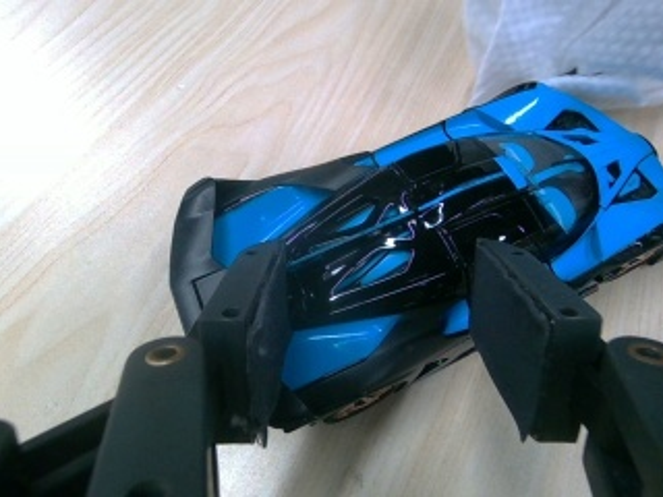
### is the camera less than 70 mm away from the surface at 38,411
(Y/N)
N.

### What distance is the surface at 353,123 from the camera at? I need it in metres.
Approx. 0.175 m.

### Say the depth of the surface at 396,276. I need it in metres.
Approx. 0.094 m.

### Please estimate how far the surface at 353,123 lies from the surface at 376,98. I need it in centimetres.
Approx. 1.7 cm.

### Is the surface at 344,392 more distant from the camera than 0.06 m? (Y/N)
Y.

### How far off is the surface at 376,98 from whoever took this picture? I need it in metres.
Approx. 0.182 m.

